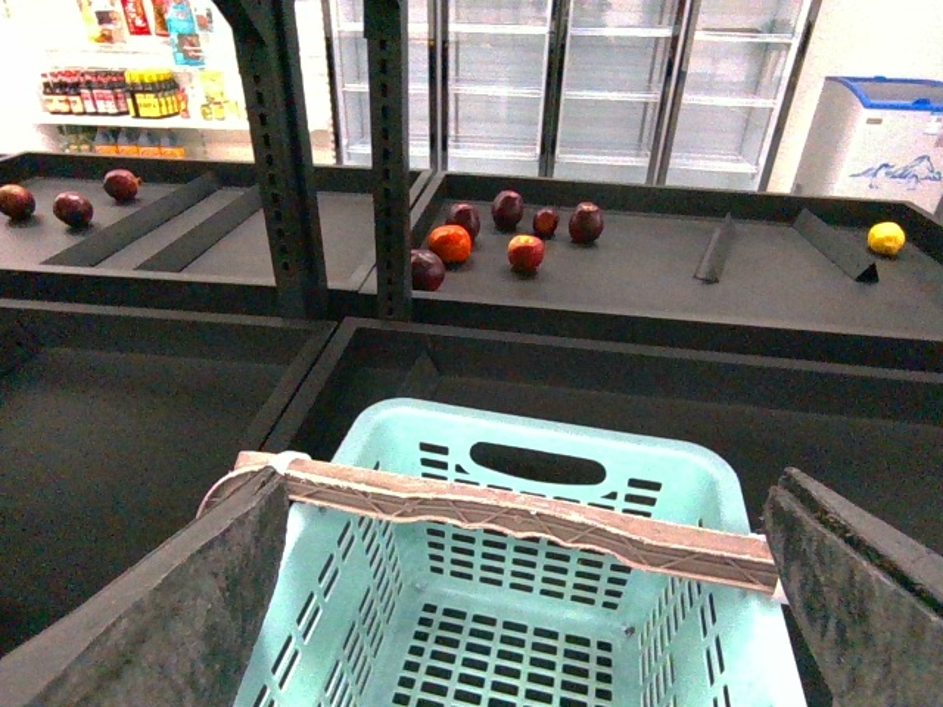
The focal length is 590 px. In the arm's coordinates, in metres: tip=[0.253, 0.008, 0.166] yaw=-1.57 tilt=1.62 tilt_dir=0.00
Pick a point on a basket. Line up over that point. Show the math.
Basket: at (385, 433)
Where the gripper would land: below the image
Error right in the image ≈ -0.067 m
Error up in the image ≈ 0.299 m
Image right, in the arm's axes = (cos(yaw), sin(yaw)) = (cos(-1.57), sin(-1.57)) = (0.001, -1.000)
Image up, in the arm's axes = (-sin(yaw), cos(yaw)) = (1.000, 0.001)
Move = error right × image right + error up × image up = -0.067 × (0.001, -1.000) + 0.299 × (1.000, 0.001) = (0.299, 0.067) m
Goal = tip + move = (0.253, 0.008) + (0.299, 0.067) = (0.552, 0.075) m
Distance to move = √(0.299² + 0.067²) = 0.306 m
Lined up already (within 0.02 m)? 0.306 ≥ 0.02, so no
